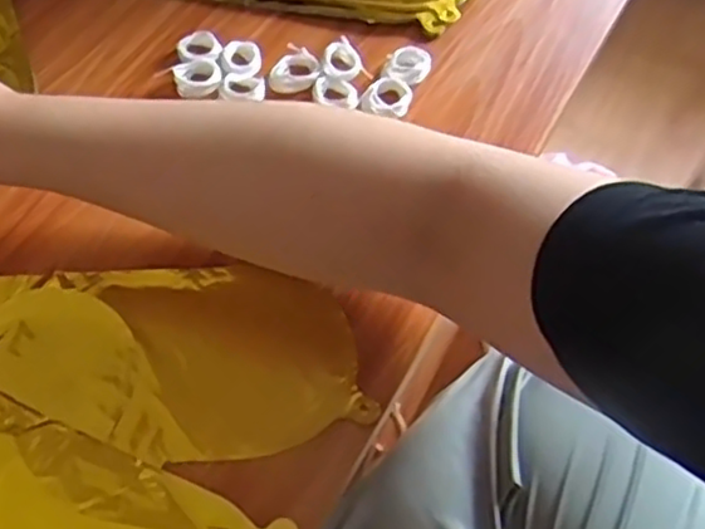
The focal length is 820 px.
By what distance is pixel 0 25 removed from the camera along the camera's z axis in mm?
545

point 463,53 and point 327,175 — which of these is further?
point 463,53

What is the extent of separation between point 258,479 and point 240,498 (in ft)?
0.042

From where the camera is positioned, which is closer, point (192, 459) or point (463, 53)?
point (192, 459)

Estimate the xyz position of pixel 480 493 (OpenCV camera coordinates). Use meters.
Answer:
(0.088, 0.163, 0.613)

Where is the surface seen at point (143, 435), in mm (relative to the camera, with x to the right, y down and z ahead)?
(-103, 85, 397)

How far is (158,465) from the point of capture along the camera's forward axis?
1.283 ft

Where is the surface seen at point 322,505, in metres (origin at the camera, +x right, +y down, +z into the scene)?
(-0.015, 0.114, 0.394)

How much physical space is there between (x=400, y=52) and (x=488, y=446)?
0.292 m

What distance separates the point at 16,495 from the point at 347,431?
162mm

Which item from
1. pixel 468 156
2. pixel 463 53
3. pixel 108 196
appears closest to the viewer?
pixel 468 156

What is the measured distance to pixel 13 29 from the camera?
21.39 inches

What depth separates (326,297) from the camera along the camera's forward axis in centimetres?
44.7

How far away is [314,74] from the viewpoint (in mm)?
538

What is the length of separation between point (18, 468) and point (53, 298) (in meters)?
0.098

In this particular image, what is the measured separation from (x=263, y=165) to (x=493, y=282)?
4.61 inches

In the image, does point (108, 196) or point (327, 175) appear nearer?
point (327, 175)

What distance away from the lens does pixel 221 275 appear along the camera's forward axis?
0.453 meters

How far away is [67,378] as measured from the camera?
1.336 feet

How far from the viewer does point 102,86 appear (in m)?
0.528

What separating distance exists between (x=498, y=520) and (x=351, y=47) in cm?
34.6

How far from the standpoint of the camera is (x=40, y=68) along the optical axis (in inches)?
20.69

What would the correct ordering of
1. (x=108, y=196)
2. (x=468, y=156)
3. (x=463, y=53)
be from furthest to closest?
(x=463, y=53) > (x=108, y=196) > (x=468, y=156)
